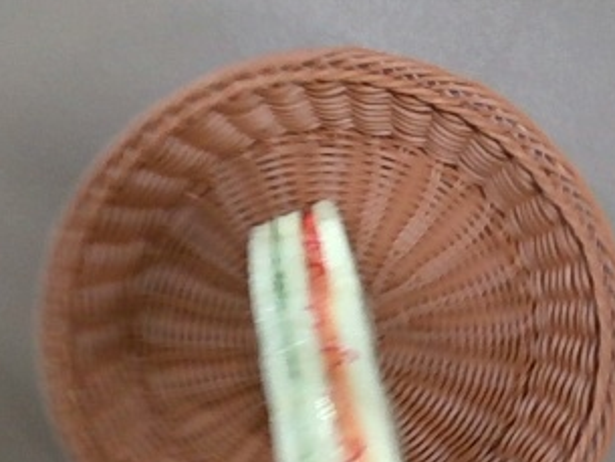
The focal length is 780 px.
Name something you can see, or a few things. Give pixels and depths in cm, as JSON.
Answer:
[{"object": "weave", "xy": [521, 325], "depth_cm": 41.9}, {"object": "wedge", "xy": [325, 368], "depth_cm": 34.2}]

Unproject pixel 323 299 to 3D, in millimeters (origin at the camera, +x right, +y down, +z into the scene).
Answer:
(8, 32, 364)

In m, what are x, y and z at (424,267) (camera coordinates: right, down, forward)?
(0.062, 0.020, 0.416)

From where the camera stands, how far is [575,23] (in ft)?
1.341

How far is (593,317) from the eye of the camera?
380 mm

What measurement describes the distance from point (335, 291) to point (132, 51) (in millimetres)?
171

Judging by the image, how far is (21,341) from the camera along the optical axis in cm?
45.0

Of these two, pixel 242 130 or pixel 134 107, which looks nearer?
pixel 242 130

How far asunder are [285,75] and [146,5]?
10.0 centimetres

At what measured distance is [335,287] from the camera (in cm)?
36.7

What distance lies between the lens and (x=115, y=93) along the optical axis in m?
0.428

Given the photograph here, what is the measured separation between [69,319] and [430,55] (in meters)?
0.230

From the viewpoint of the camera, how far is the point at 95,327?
41.5 cm

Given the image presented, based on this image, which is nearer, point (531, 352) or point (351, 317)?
point (351, 317)

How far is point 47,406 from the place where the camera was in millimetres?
455

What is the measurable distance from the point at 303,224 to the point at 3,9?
0.195m

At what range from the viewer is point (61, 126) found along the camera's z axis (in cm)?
43.2

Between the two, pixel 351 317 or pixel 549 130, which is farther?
pixel 549 130
